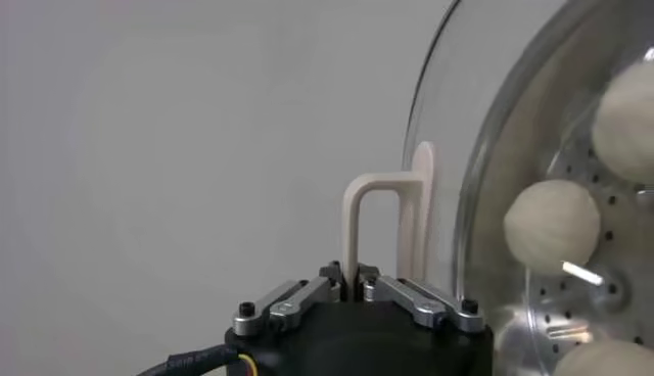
- checking depth order, pixel (618, 337) or pixel (83, 288) nearer the camera? Use a full sentence.
- Depth-wise, of pixel (618, 337) and pixel (83, 288), the nearer is pixel (618, 337).
- Now find how far pixel (618, 337) is from pixel (211, 91). Use a full sentence.
- The estimated distance from pixel (618, 337) to pixel (211, 91) is 553 mm.
- Where along the depth axis is pixel (211, 91), counting from the camera? Use a full sentence.
- Pixel (211, 91) lies at roughly 532 mm from the camera.
- Say the depth of pixel (369, 18). Use a full sentence.
- The image puts pixel (369, 18) at a depth of 486 mm.
